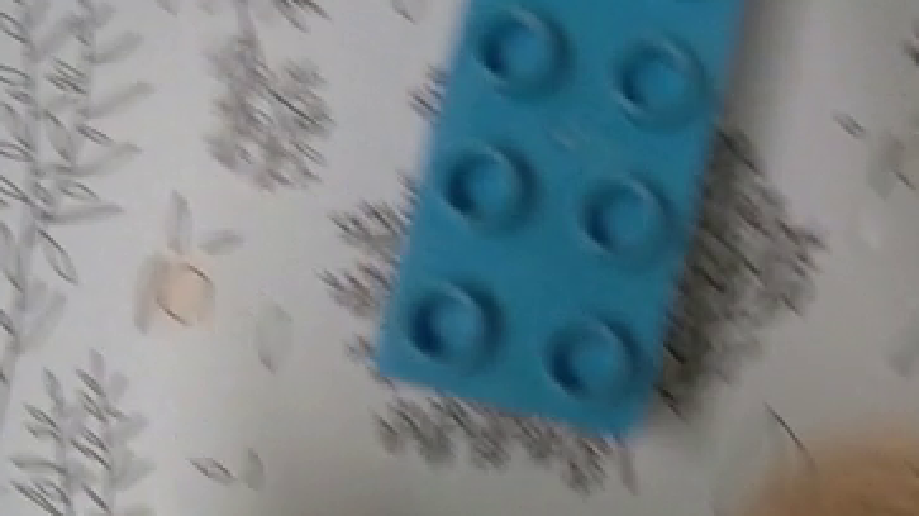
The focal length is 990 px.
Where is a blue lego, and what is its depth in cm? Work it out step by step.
Pixel: (570, 142)
Endpoints: (442, 112), (700, 177)
Size in pixels = √((700 − 442)² + (177 − 112)²) = 266 px
Actual size ≈ 3.0 cm
Depth = focal length × actual size ÷ size in pixels = 990 × 3.0 ÷ 266 = 11.2 cm
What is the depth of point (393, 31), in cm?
13.7
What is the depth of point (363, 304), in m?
0.13
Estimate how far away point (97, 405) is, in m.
0.14
